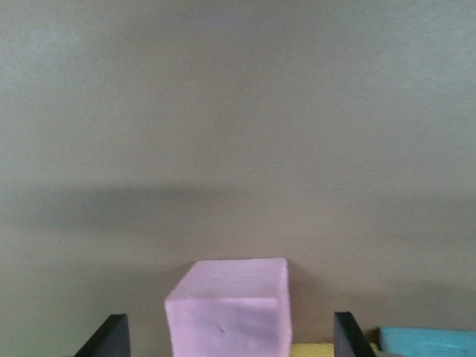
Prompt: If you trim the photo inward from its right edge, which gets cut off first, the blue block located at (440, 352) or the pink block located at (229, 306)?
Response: the blue block

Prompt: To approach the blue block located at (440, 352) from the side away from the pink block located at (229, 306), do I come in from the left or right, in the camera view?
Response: right

